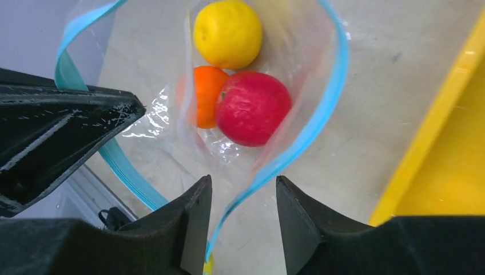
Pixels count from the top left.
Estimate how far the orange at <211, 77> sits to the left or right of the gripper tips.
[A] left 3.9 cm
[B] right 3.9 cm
A
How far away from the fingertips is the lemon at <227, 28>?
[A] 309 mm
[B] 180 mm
B
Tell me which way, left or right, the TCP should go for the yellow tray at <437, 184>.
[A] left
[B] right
B
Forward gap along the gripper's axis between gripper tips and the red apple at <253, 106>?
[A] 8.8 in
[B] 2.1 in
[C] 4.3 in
C
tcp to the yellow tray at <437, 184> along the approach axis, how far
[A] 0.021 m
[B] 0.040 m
B
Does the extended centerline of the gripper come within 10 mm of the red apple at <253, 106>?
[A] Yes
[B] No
B
